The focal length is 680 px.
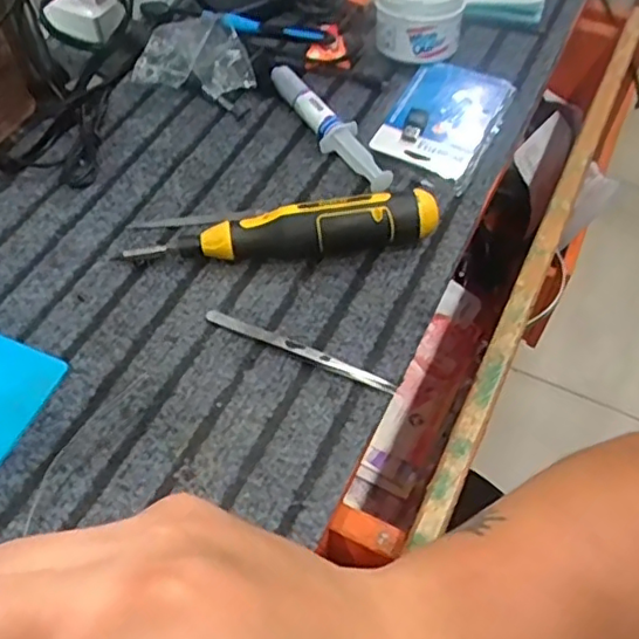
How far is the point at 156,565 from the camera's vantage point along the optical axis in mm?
148

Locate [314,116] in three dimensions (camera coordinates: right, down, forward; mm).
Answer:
(-4, -164, 553)

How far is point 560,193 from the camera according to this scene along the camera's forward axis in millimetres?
527

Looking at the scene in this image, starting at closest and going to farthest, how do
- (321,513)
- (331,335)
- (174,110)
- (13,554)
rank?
1. (13,554)
2. (321,513)
3. (331,335)
4. (174,110)

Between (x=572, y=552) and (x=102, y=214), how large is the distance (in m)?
0.403

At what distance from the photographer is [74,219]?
0.510 metres

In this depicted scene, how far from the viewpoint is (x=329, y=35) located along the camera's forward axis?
60.8 centimetres

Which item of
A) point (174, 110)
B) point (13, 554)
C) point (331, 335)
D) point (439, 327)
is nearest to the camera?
point (13, 554)

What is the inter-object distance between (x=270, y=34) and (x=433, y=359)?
333 millimetres

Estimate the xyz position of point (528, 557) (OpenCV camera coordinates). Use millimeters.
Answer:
(71, 81, 234)

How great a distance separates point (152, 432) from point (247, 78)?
0.308 meters

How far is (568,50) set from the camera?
722 mm

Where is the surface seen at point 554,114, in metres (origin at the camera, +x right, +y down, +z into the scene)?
(0.244, -0.214, 0.714)

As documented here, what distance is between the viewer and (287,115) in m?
0.576

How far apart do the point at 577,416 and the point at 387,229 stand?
3.138 feet

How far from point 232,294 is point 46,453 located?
0.155 metres

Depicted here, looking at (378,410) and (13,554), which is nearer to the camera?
(13,554)

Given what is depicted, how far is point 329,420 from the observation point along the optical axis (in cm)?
41.8

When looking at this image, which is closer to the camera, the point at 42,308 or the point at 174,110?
the point at 42,308

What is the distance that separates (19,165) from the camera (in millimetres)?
516

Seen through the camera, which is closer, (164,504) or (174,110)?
(164,504)

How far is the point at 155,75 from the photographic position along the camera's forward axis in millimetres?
573

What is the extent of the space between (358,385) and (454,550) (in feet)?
0.668
